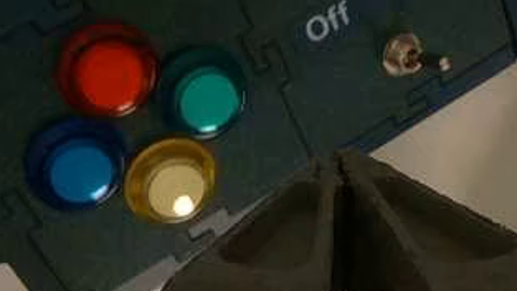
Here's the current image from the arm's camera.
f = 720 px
If the yellow button seen at (174, 181) were pushed a little toward the left edge of the frame, would it get farther from the centre?
Yes.
To slide the yellow button seen at (174, 181) away from the centre of the photo, which side of it should I push, left or right?
Right.
